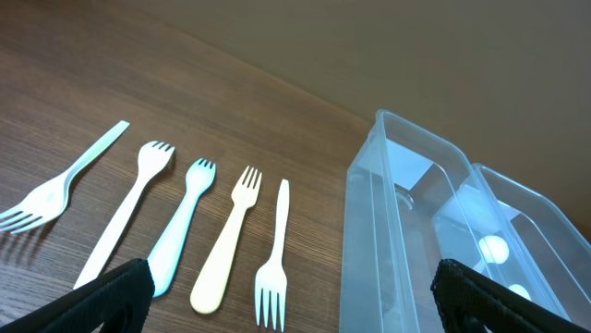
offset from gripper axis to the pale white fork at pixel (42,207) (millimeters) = left by 183 and down by 48
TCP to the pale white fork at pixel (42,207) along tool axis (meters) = 0.108
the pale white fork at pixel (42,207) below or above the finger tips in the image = above
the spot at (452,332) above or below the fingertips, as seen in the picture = below
